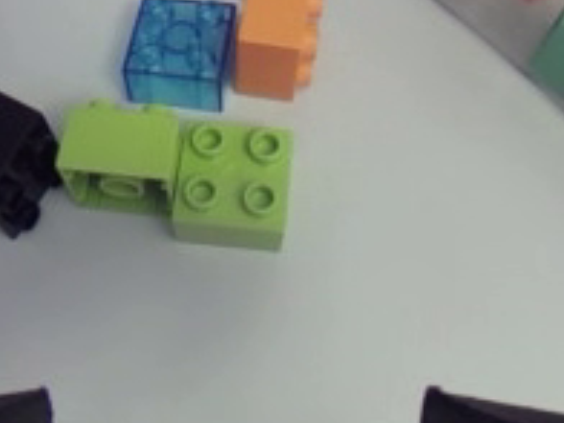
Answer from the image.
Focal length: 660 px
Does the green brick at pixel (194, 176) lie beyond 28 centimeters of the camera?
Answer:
No.
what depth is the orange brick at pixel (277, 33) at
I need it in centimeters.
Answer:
18.7 centimeters.
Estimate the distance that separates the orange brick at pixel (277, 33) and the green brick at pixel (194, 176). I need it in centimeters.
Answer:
4.9 centimeters.
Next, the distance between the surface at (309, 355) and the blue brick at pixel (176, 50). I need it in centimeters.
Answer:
10.1 centimeters.
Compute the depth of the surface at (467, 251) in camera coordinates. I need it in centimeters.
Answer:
20.0 centimeters.
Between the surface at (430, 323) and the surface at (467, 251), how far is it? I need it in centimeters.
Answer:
2.7 centimeters.
